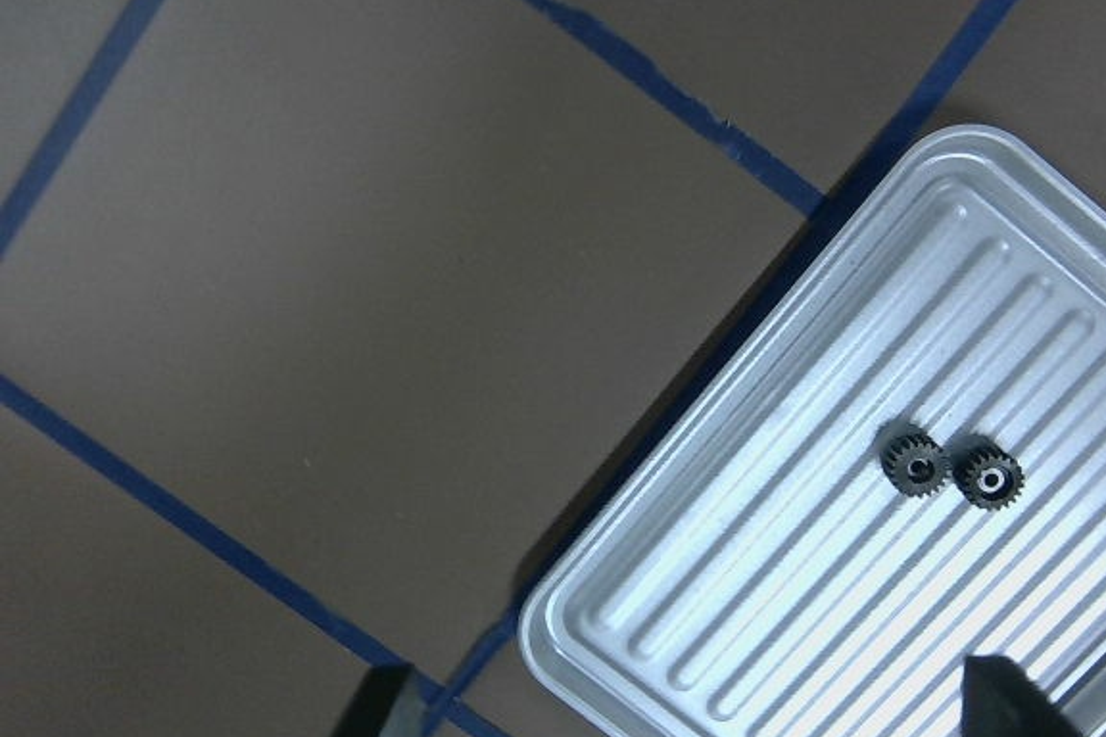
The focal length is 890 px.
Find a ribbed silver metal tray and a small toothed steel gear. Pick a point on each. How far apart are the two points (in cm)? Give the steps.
Ribbed silver metal tray: pixel (765, 618), depth: about 33.9 cm
Small toothed steel gear: pixel (914, 463), depth: about 31.9 cm
Offset across the image: about 7.9 cm
Depth offset = 33.9 - 31.9 = 2.0 cm
Straight-line distance = sqrt(offset across the image^2 + depth offset^2) = sqrt(7.9^2 + 2.0^2) = 8.1 cm
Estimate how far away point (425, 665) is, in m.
0.350
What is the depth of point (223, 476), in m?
0.342
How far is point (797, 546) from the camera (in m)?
0.333
